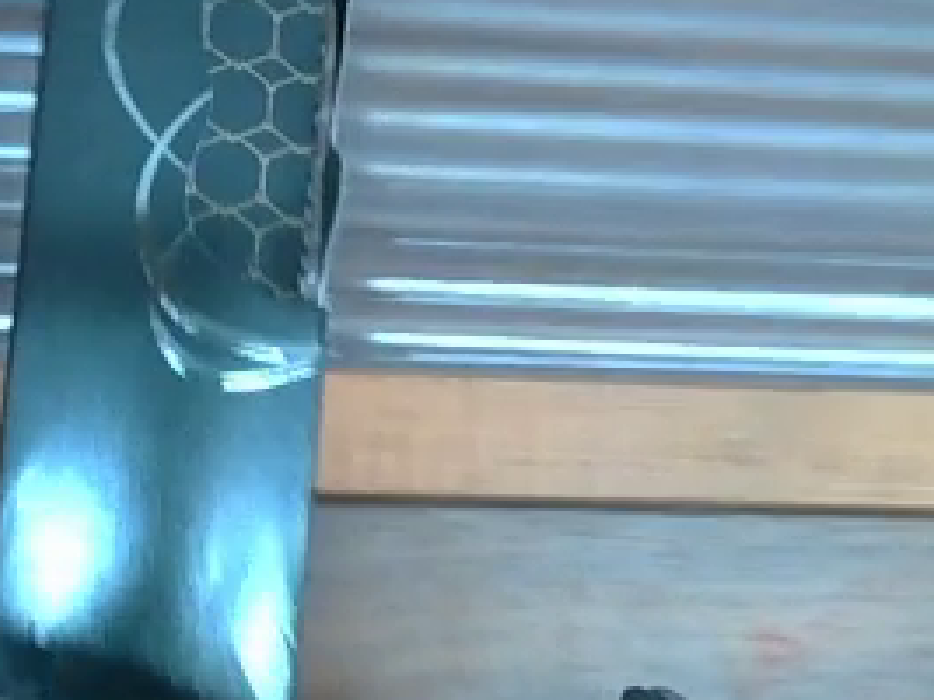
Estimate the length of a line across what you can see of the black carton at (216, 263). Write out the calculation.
Real span ≈ 3.8 cm
Edge pixels: (24, 244), (326, 274)
Apparent span = √((326 - 24)² + (274 - 244)²) = 303 px
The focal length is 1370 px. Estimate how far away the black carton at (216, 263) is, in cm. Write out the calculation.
Distance from the camera = focal length · real span / apparent span = 1370 · 3.8 / 303 = 17.2 cm
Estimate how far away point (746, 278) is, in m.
0.247
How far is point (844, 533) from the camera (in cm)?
25.1
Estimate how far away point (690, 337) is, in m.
0.246
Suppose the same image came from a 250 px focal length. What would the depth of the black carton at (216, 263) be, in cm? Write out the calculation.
Distance from the camera = focal length · real span / apparent span = 250 · 3.8 / 303 = 3.1 cm
